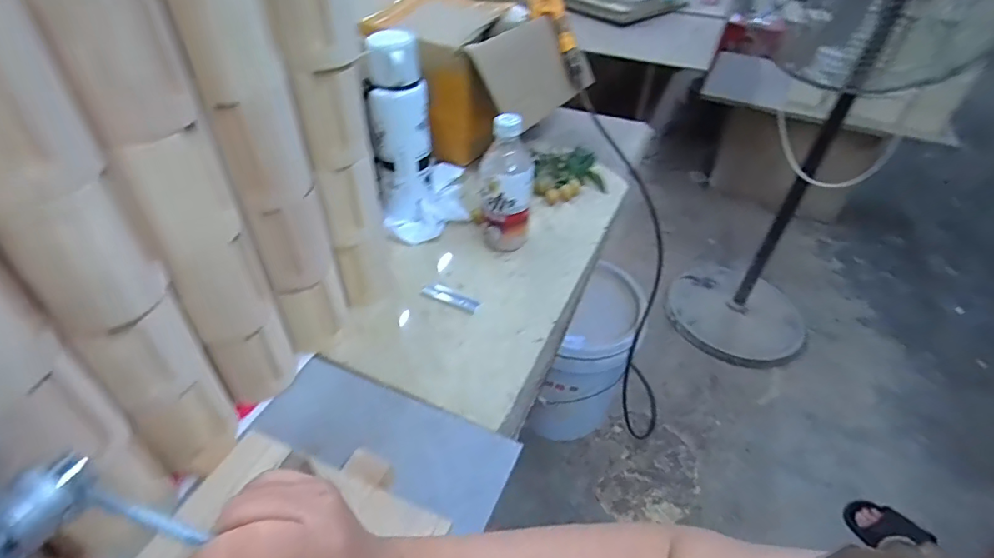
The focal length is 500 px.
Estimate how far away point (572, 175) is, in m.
0.835
